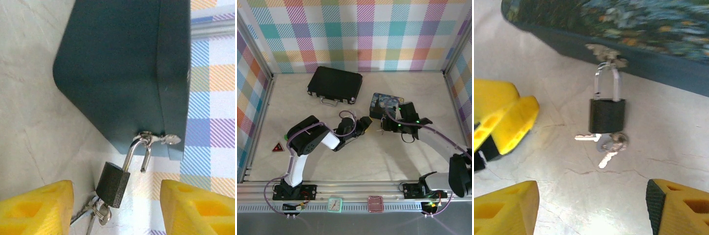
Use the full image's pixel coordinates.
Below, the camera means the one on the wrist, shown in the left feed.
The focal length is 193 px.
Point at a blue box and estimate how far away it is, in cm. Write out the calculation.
Position in the image: (117, 73)
Opposite edges: (54, 80), (190, 80)
Size in the image = 190 - 54 = 136 px
Real size: about 7.3 cm
Distance = focal length * real size / size in the image = 193 * 7.3 / 136 = 10.4 cm
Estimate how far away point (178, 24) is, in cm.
9.1
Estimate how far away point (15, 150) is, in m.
0.09
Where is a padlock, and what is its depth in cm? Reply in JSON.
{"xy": [116, 185], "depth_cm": 14.8}
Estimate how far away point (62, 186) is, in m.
0.08
